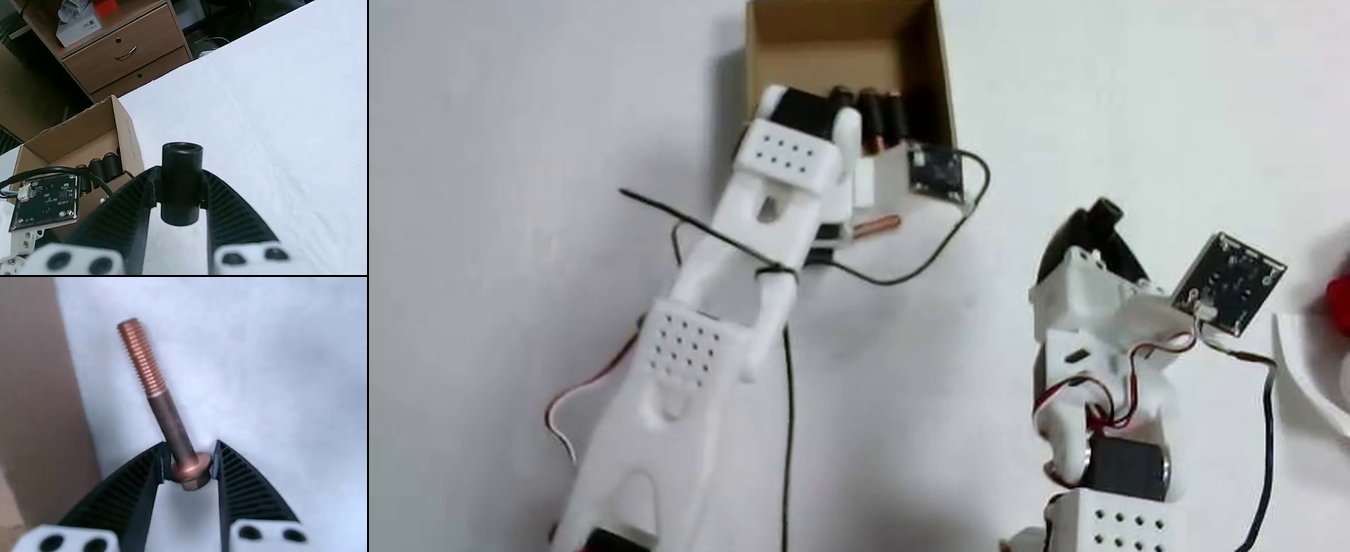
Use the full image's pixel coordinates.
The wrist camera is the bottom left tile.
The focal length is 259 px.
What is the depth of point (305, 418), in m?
0.13
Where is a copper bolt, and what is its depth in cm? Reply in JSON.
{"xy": [163, 406], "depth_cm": 12.0}
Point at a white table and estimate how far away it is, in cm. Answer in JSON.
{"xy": [275, 363], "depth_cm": 11.7}
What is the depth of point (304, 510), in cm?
15.0
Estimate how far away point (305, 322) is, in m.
0.11
